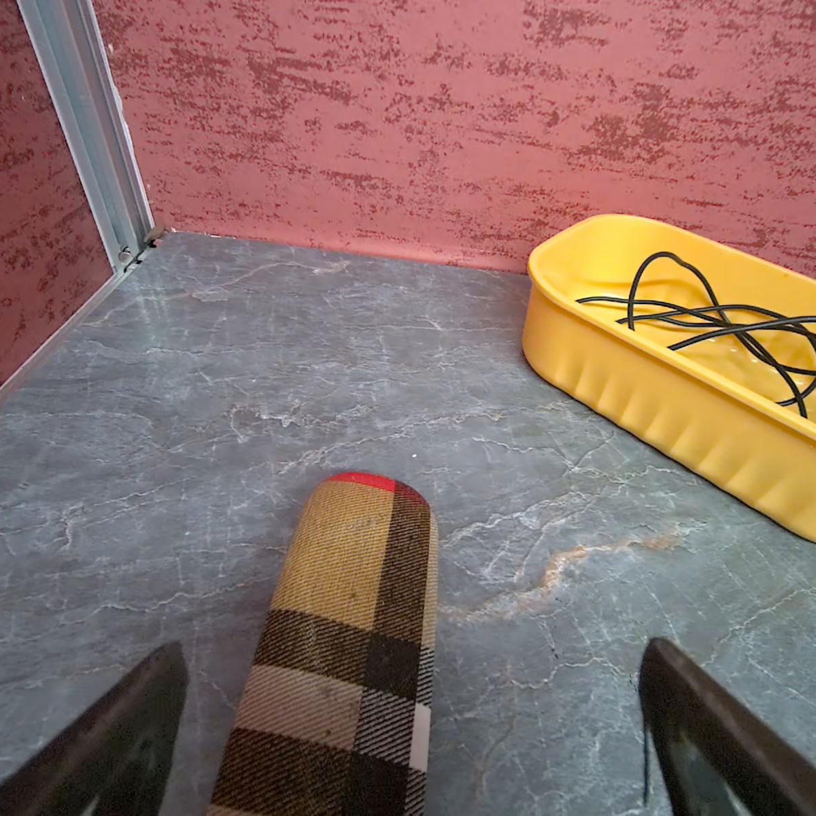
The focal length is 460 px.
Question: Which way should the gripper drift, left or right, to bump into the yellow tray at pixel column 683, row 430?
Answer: right

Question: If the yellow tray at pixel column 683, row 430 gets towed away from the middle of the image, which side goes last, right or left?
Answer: left

